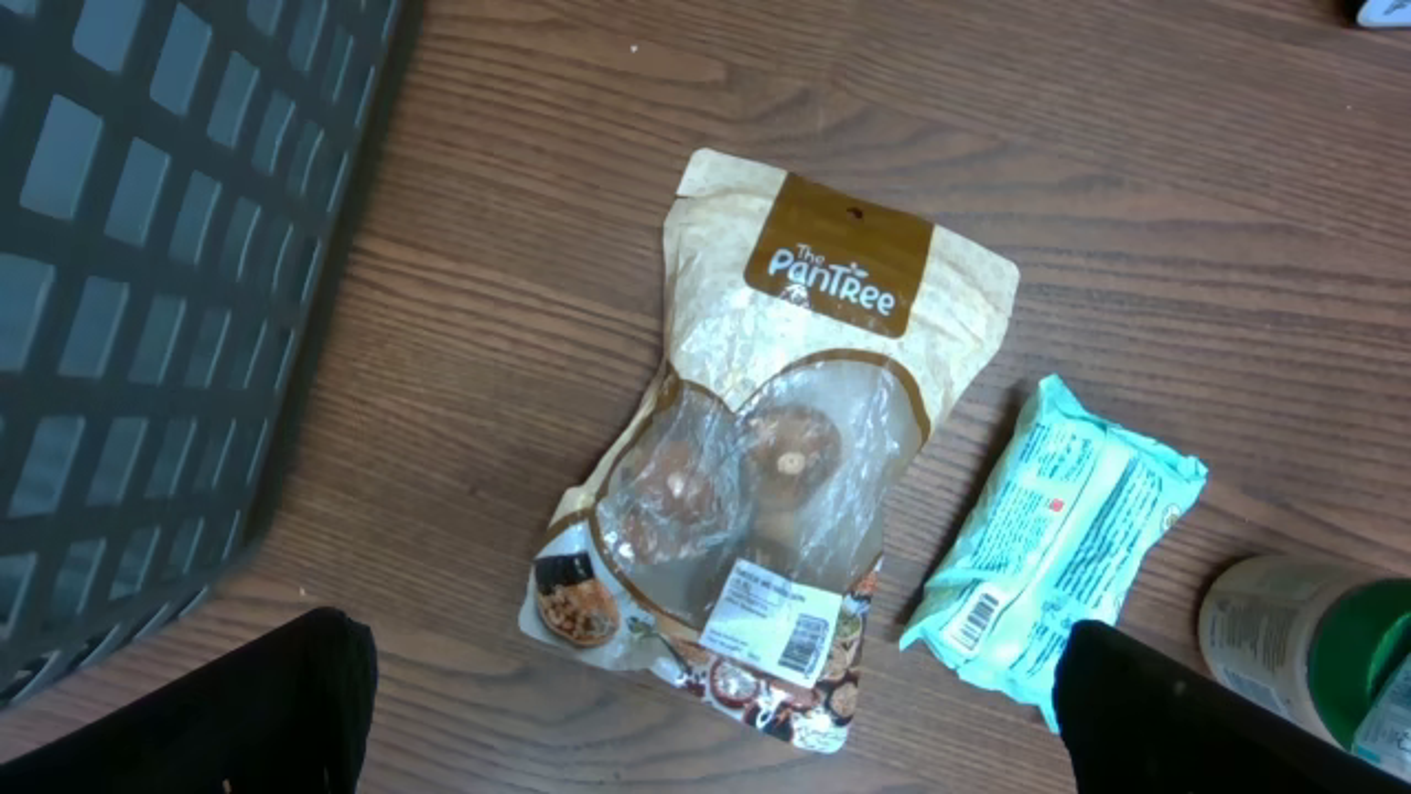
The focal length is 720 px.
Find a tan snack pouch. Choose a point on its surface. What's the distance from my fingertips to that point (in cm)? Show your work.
Where the fingertips would meet: at (701, 652), depth ≈ 9.5 cm
Tan snack pouch: at (702, 576), depth ≈ 28.3 cm
Ahead = object depth − fingertip depth = 28.3 − 9.5 = 18.8 cm
Right of the fingertips ≈ -0.1 cm
Down from the fingertips ≈ 3.6 cm
Straight-line distance = √(ahead² + right² + down²) = √(18.8² + (-0.1)² + 3.6²) = 19.1 cm
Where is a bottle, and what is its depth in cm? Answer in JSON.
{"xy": [1306, 620], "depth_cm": 25.6}
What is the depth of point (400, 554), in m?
0.32
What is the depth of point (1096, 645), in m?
0.09
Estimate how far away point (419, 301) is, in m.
0.32
